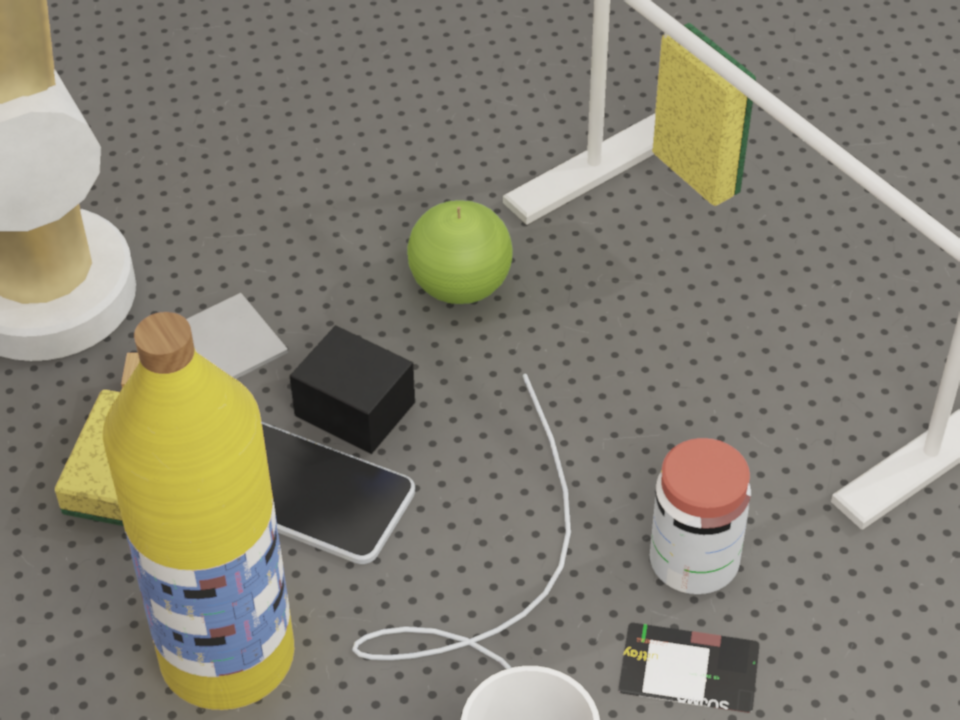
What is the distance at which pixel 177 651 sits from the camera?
1.181 meters

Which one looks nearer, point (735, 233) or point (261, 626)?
point (261, 626)

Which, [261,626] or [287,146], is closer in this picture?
[261,626]

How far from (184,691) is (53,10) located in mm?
718

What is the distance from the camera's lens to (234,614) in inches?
45.26

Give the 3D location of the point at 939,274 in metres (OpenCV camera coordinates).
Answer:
(0.350, -0.065, 1.467)

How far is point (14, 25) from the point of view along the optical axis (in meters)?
1.228

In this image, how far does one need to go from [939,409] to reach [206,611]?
0.511 metres

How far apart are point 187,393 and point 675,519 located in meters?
0.349

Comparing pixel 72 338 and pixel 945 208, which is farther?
pixel 945 208

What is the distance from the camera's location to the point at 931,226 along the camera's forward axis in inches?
47.94

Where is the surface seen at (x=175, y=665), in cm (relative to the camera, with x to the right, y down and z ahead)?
(-18.9, 19.0, 119.8)

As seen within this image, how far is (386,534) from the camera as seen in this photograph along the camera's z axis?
4.279 feet

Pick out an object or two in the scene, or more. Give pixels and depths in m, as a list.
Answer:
- bottle (200, 520): 1.073 m
- box (353, 389): 1.337 m

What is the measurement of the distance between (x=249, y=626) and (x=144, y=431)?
18.2 centimetres

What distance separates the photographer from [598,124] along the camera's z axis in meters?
1.497

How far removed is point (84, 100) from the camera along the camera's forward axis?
5.267 feet

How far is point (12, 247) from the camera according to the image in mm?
1363
